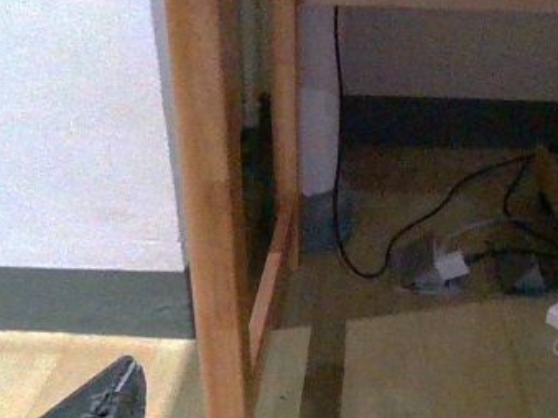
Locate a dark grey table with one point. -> This image doesn't seem to have a dark grey table in it.
Point to a table leg. -> x=204, y=175
